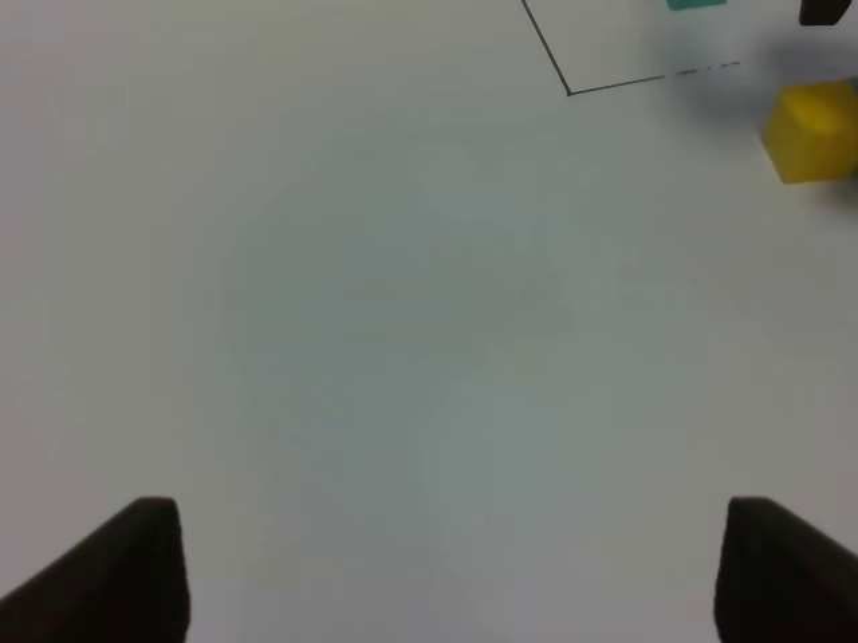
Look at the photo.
Query: Please report the distance between the fingertips and the yellow cube. A rough figure will do.
Result: About 43 cm.
